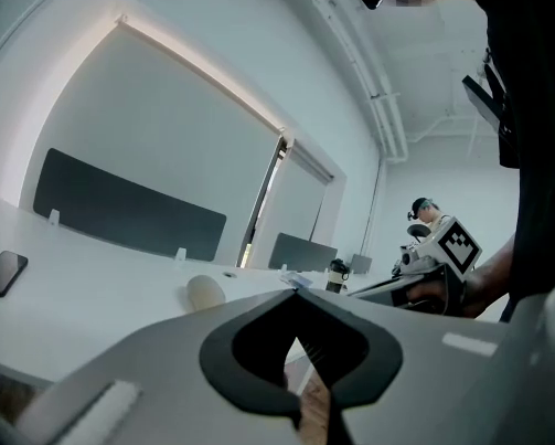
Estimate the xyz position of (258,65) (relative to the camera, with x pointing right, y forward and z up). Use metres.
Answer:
(-0.141, 0.775, 0.951)

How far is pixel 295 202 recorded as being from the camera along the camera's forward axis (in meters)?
1.447

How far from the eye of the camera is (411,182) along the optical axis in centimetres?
229.7

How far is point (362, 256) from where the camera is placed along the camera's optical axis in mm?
2016

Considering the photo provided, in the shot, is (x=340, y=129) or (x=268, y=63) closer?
(x=268, y=63)

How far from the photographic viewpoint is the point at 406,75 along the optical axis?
129.2cm

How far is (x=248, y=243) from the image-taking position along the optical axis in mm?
1208

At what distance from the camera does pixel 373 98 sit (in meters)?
1.482

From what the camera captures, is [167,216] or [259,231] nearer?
[167,216]

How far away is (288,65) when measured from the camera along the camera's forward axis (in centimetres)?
91.5

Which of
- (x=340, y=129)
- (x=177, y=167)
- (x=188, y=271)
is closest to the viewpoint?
(x=188, y=271)

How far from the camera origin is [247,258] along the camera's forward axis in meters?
1.233

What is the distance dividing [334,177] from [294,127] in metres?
0.845

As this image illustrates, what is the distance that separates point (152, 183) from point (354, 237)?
2.114 meters

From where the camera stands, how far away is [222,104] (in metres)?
0.813

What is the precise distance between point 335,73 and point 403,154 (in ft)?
6.362

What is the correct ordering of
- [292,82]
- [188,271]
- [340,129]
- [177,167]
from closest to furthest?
[188,271]
[177,167]
[292,82]
[340,129]

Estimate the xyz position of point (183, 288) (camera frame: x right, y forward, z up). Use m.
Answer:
(-0.287, 0.468, -0.203)

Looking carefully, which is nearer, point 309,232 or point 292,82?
point 292,82

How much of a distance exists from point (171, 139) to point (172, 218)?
39.4cm

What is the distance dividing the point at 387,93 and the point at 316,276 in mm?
2157

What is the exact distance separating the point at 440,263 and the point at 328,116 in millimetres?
1568

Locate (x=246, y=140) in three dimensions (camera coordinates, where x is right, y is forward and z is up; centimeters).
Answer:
(-20.2, 97.0, 50.8)
